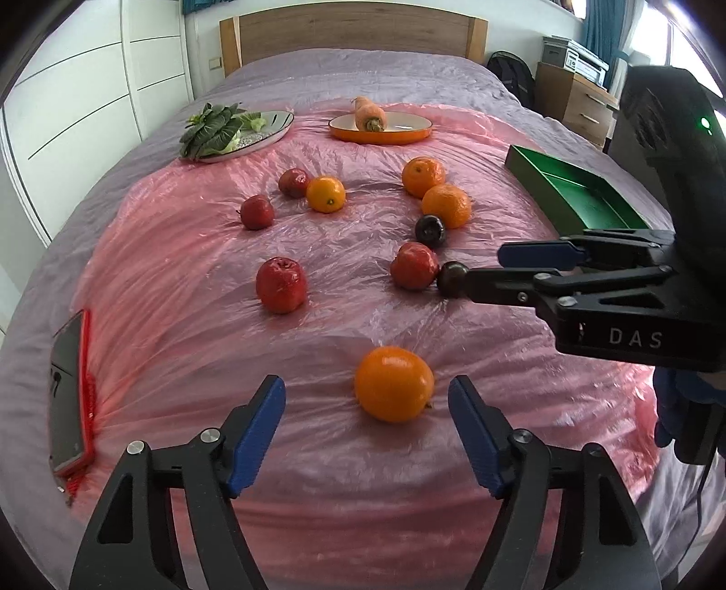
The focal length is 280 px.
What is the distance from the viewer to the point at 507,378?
14.7cm

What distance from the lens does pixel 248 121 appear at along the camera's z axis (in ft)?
1.423

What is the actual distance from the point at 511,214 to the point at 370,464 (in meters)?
0.257

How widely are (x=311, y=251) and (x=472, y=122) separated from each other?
42.4cm

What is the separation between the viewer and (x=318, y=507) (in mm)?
106

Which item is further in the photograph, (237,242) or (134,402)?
(237,242)

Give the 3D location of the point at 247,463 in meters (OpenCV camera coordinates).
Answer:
(-0.036, 0.048, 0.070)

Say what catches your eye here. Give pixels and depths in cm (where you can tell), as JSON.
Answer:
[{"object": "red case", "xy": [68, 400]}, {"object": "pink plastic sheet", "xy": [182, 318], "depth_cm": 16.5}, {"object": "carrot", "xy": [380, 125], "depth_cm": 34.4}]

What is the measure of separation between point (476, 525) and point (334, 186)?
0.899ft

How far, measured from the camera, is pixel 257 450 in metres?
0.079

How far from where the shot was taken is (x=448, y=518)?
100 mm

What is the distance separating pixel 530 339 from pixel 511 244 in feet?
0.210

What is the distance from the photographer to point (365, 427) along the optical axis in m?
0.134

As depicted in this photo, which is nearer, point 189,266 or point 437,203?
point 189,266

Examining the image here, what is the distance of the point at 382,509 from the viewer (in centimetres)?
10.5

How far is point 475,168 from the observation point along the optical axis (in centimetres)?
30.5

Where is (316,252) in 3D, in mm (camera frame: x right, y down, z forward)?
(-37, -41, 208)

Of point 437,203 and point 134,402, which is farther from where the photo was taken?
point 437,203
